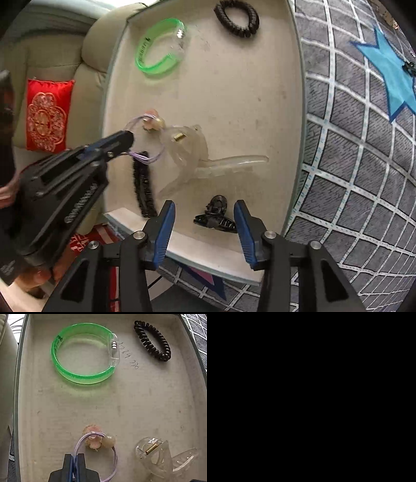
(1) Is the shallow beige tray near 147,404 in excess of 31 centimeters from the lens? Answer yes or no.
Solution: No
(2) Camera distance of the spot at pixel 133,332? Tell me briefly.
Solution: Looking through the camera, the spot at pixel 133,332 is about 18.8 centimeters away.
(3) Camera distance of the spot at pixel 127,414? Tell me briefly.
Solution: The spot at pixel 127,414 is at a depth of 15.6 centimeters.
